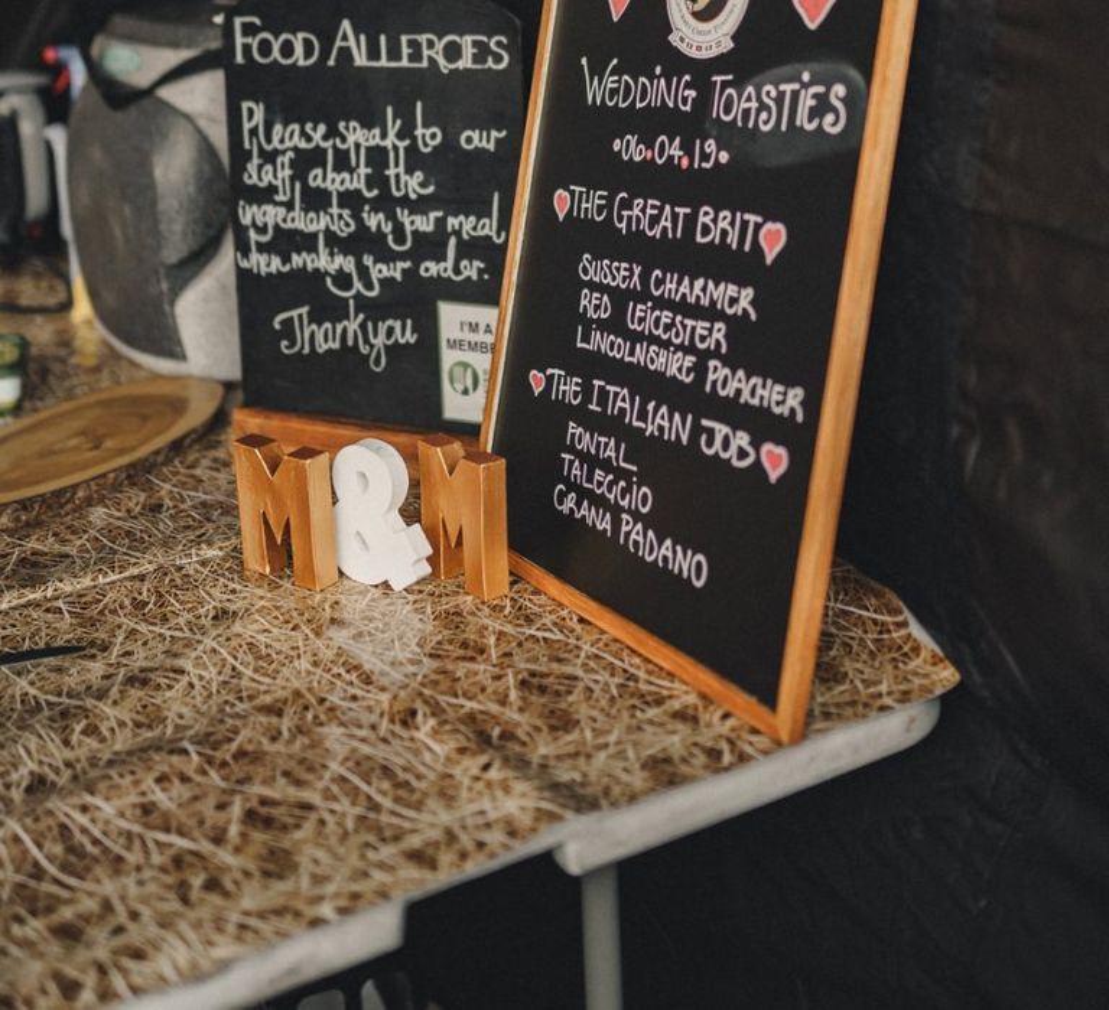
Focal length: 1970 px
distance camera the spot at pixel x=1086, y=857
3.8 ft
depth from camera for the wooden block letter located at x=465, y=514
4.2 ft
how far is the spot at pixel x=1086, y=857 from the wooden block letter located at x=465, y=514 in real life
1.4 ft
